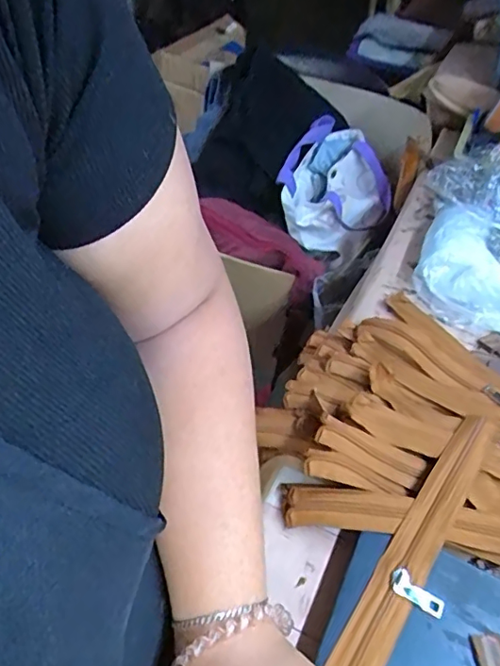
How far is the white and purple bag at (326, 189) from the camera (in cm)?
87.0
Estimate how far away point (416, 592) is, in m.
0.35
